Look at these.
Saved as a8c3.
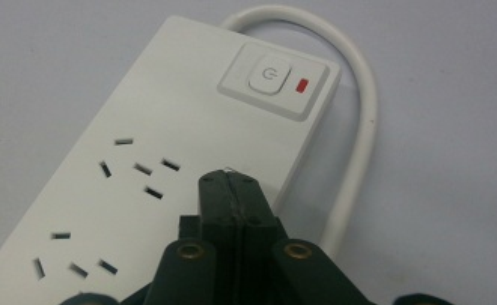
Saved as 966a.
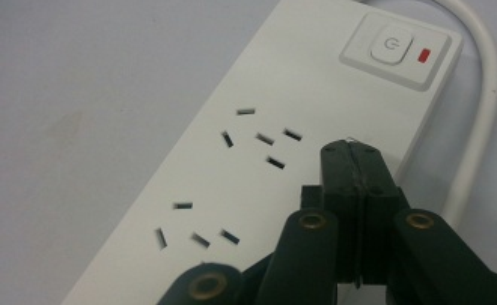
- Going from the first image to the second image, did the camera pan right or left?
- Left.
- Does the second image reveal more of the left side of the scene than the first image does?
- Yes.
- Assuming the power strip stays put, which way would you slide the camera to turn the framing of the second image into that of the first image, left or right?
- Right.
